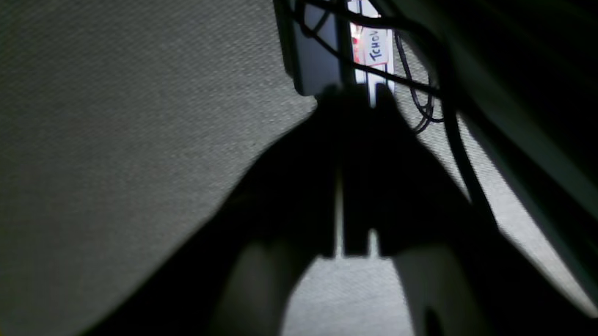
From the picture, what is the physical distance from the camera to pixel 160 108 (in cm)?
75.8

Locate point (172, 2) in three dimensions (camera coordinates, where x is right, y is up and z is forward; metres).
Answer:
(-0.193, 0.257, 0.642)

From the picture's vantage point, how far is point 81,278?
1033 mm

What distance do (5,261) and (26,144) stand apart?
0.343 m

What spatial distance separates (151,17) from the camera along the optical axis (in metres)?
0.655

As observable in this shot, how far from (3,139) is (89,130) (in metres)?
0.144

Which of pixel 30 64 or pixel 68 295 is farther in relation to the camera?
pixel 68 295

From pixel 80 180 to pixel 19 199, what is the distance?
0.128 metres

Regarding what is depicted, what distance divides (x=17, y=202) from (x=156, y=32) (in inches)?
18.78

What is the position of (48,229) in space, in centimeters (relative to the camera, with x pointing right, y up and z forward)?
(-52.0, -12.7, 92.7)

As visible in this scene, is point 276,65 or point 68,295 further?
point 68,295

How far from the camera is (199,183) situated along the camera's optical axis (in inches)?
34.36

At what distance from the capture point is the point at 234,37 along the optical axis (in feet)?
2.231

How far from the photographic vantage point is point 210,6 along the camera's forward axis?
0.648 m

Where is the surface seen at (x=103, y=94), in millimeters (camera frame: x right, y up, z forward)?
(-330, 128, 735)

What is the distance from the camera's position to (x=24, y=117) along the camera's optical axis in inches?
29.82

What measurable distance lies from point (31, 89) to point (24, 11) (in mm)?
133

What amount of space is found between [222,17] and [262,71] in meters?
0.110

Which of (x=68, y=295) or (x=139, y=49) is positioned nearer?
(x=139, y=49)

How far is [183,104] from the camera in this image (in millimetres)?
756

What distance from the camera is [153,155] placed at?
823 millimetres
